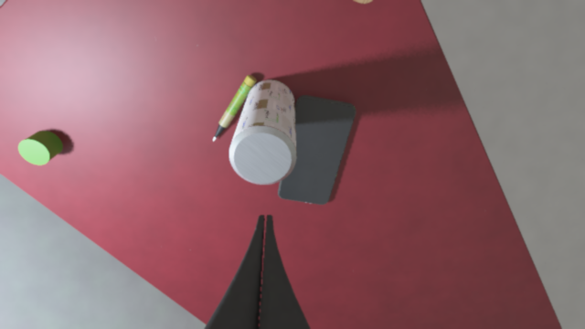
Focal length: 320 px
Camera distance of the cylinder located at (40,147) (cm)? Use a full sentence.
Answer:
Measured from the camera, the cylinder located at (40,147) is 36.3cm away.
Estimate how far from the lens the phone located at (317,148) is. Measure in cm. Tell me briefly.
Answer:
The camera depth at the phone located at (317,148) is 38.6cm.
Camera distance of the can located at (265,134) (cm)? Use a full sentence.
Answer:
In camera coordinates, the can located at (265,134) has a depth of 23.8cm.
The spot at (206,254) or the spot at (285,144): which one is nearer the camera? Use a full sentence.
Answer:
Out of the spot at (206,254) and the spot at (285,144), closest to the camera is the spot at (285,144).
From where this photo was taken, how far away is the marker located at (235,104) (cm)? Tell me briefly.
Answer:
The marker located at (235,104) is at a depth of 35.4cm.
